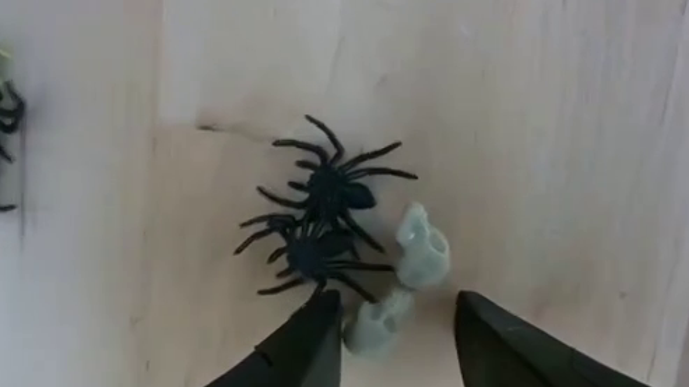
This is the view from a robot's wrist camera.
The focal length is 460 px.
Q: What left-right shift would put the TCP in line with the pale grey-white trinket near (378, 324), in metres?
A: 0.008m left.
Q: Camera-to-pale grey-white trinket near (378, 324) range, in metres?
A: Approximately 0.107m.
